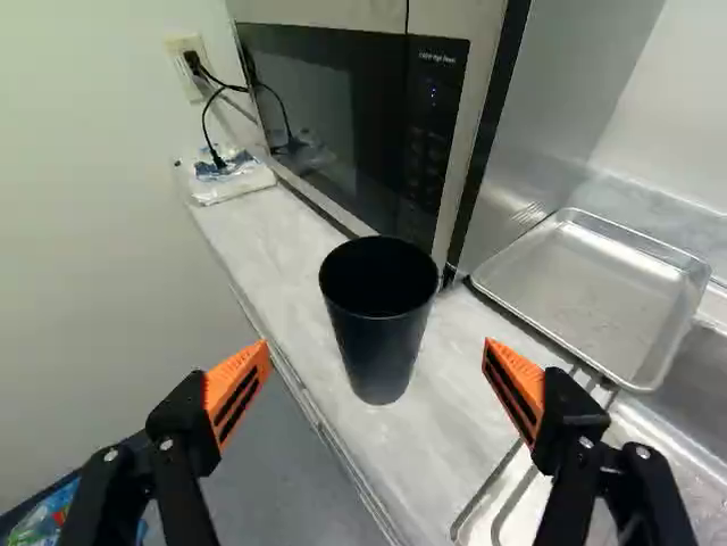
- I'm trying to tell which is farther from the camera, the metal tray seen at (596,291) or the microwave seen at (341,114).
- the metal tray
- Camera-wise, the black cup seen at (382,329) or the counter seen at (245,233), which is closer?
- the black cup
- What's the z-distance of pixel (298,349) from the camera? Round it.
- 35 cm
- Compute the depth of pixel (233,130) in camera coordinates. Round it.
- 65 cm
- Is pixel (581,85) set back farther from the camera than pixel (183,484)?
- yes
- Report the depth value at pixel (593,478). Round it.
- 9 cm
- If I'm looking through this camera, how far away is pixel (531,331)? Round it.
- 36 cm
